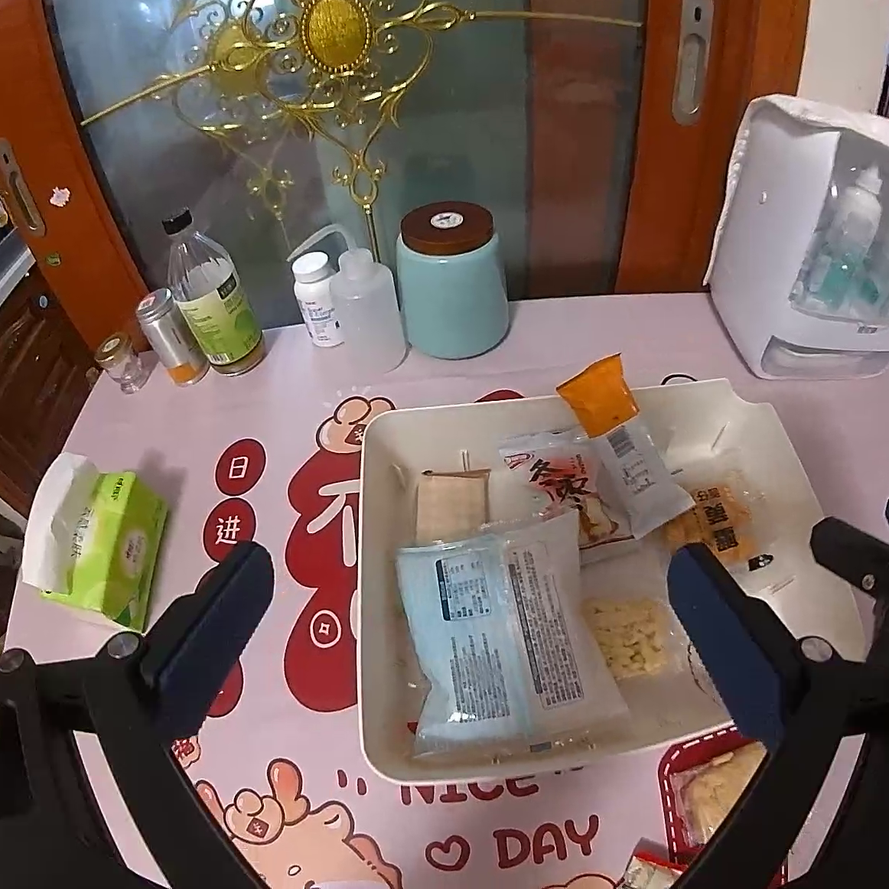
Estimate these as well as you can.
left or right: which way does the teal jar go to reach the white cabinet near (x=844, y=239)? Answer in JSON.
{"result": "right"}

In terms of the image's left and right, which way does the green tissue pack near (x=102, y=553) go to reach the white cabinet near (x=844, y=239)? Answer in JSON.
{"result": "right"}

Which way along the image's horizontal axis does the green tissue pack near (x=102, y=553) need to go to meet the white tray near (x=385, y=668)? Reply with left or right. Answer in JSON.
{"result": "right"}

Seen from the wrist camera, is moving the pale blue pack near (x=499, y=645) toward the white cabinet near (x=844, y=239) a move to the right or to the left? Answer in JSON.
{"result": "right"}

In terms of distance from the camera, is the teal jar closer or farther than the white tray near (x=385, y=668)? Answer in JSON.
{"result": "farther"}

